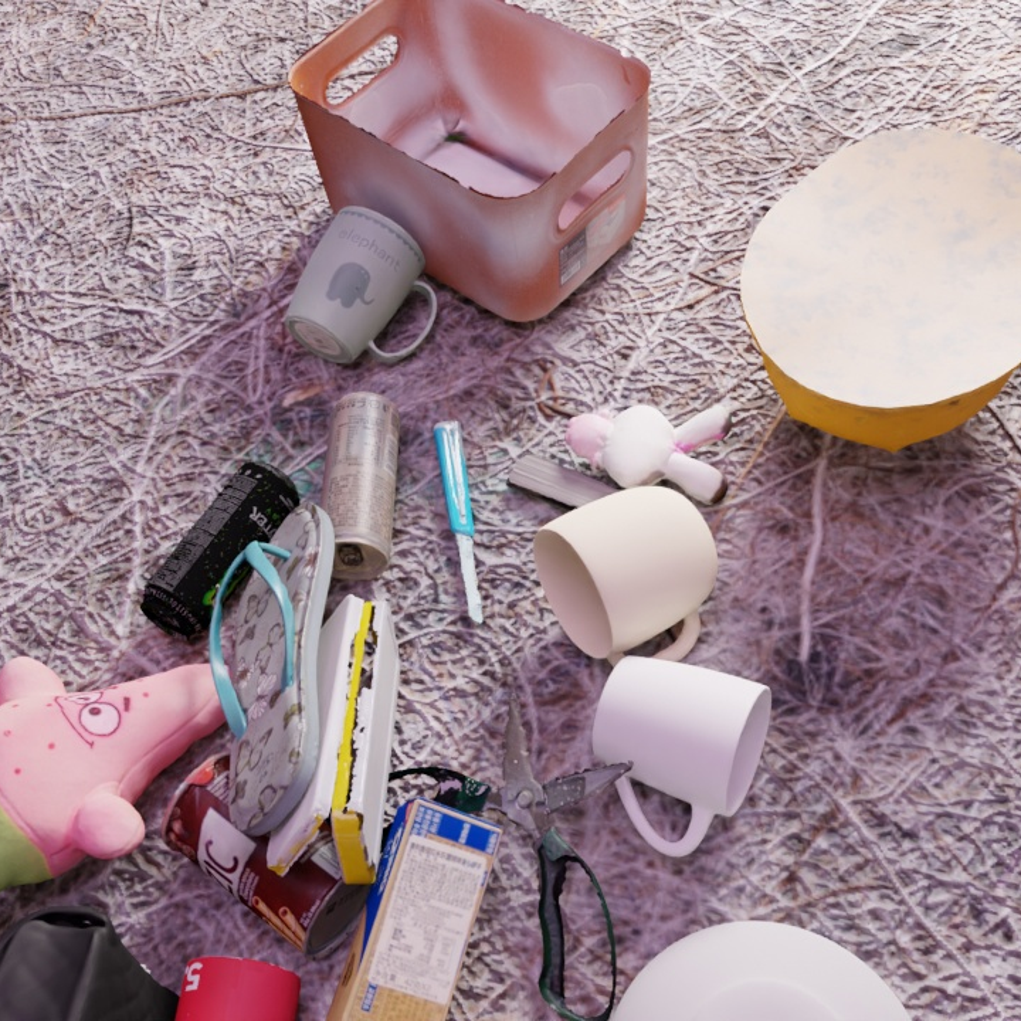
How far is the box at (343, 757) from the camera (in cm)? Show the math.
Opposite edges: (366, 599), (332, 875)
Physical span across the line of sight ≈ 17.1 cm
Apparent span = sqrt((366 - 332)^2 + (875 - 599)^2) = 278 px
Focal length ≈ 1300 px
Distance from the camera = focal length * physical span / apparent span = 1300 * 17.1 / 278 = 80.0 cm
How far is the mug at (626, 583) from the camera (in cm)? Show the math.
Opposite edges: (550, 605), (709, 525)
Physical span across the line of sight ≈ 11.6 cm
Apparent span = sqrt((709 - 550)^2 + (605 - 525)^2) = 178 px
Distance from the camera = focal length * physical span / apparent span = 1300 * 11.6 / 178 = 84.7 cm
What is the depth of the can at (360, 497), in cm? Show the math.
Opposite edges: (366, 392), (352, 580)
Physical span across the line of sight ≈ 13.8 cm
Apparent span = sqrt((366 - 352)^2 + (580 - 392)^2) = 189 px
Distance from the camera = focal length * physical span / apparent span = 1300 * 13.8 / 189 = 94.9 cm
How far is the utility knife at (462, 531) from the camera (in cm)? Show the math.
Opposite edges: (445, 420), (476, 624)
Physical span across the line of sight ≈ 15.0 cm
Apparent span = sqrt((476 - 445)^2 + (624 - 420)^2) = 206 px
Distance from the camera = focal length * physical span / apparent span = 1300 * 15.0 / 206 = 94.7 cm
